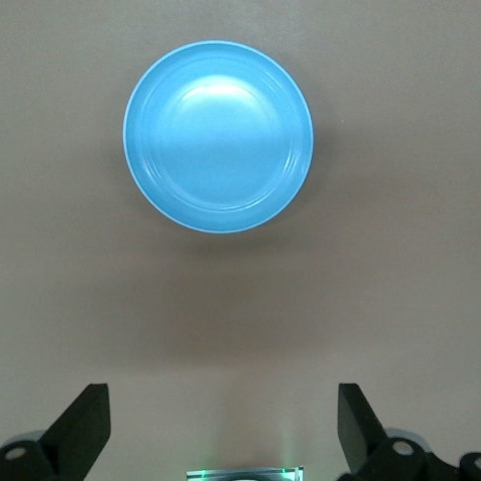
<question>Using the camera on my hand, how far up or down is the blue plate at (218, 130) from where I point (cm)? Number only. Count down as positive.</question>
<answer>-16.2</answer>
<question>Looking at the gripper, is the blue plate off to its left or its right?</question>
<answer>left</answer>
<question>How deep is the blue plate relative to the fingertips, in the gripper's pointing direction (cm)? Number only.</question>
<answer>26.9</answer>
